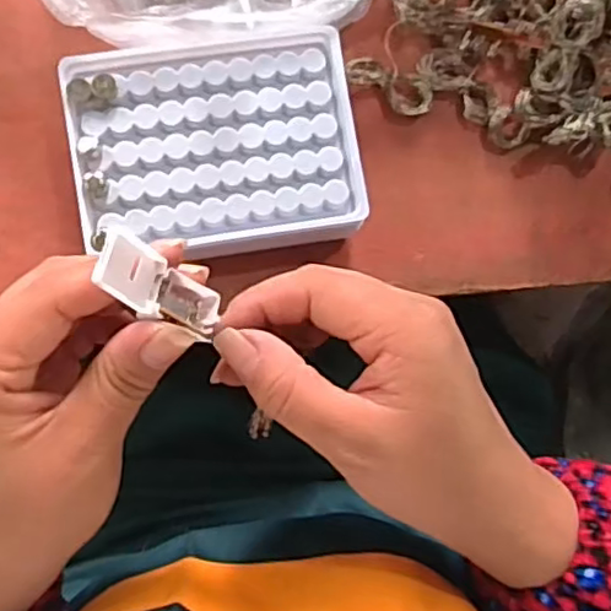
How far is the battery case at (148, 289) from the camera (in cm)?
23.8
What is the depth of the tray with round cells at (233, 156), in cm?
35.0
